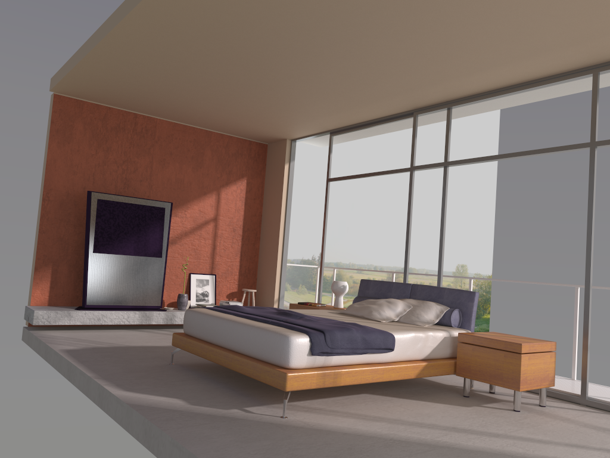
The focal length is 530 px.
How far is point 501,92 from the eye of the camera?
577cm

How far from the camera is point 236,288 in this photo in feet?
29.1

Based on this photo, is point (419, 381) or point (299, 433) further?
point (419, 381)

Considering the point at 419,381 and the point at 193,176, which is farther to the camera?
the point at 193,176

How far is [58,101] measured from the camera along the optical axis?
7.22 meters

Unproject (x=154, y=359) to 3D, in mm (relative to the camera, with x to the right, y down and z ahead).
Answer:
(-1543, 1335, 5418)

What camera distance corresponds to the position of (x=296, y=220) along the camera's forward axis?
25.7 metres

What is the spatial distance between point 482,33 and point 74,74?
15.4ft

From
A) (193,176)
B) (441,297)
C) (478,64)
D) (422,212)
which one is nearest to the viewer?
(478,64)

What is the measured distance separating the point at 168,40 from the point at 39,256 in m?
3.65

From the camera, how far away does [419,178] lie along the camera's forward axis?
2569 cm

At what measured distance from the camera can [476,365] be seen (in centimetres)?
464

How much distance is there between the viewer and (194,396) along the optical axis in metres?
4.08

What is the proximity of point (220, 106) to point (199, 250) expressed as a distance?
95.5 inches

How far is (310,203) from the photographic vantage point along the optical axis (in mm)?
25780

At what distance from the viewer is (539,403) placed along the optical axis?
15.2 feet

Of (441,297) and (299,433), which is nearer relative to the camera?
(299,433)

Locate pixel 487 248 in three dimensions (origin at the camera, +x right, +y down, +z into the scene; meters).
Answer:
(8.75, 0.93, 25.31)

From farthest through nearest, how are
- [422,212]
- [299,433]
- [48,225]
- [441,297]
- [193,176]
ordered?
[422,212], [193,176], [48,225], [441,297], [299,433]

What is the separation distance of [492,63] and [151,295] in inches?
208

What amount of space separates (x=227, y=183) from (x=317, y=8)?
15.8ft

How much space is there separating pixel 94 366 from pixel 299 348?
2198 mm

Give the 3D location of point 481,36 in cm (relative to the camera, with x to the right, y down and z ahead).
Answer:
(153, -167, 458)
